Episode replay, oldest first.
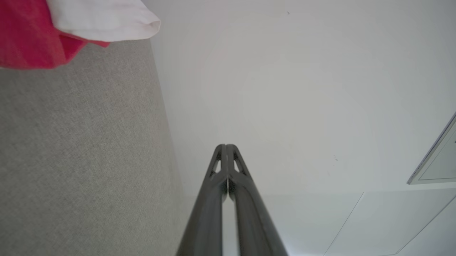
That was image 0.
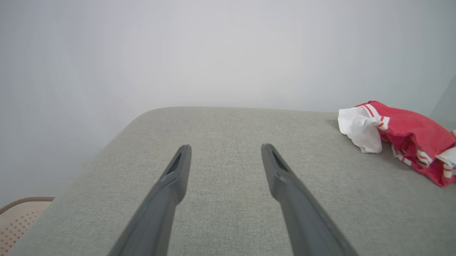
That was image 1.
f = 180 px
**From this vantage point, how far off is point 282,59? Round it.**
22 in

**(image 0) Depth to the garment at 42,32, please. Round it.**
4 in

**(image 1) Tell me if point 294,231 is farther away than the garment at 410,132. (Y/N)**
N

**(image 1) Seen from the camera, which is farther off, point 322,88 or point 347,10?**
Point 322,88

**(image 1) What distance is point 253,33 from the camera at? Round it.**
20 in

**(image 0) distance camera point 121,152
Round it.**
9 in

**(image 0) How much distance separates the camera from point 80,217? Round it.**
7 in

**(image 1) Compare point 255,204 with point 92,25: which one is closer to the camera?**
Point 255,204

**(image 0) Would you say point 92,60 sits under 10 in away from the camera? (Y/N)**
Y

